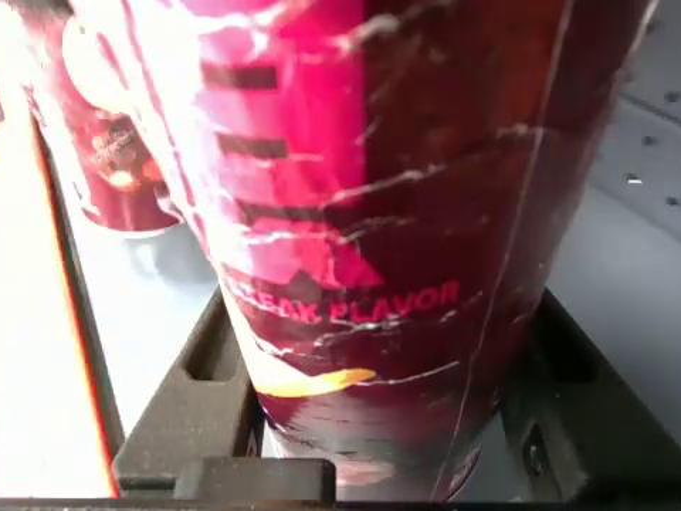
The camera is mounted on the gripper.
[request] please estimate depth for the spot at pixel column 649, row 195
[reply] about 25.4 centimeters
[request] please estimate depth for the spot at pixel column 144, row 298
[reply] about 25.5 centimeters
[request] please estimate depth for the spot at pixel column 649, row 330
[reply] about 21.8 centimeters
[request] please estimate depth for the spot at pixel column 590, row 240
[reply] about 25.7 centimeters
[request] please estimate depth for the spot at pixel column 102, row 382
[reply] about 22.5 centimeters
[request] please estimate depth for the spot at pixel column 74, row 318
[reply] about 25.1 centimeters
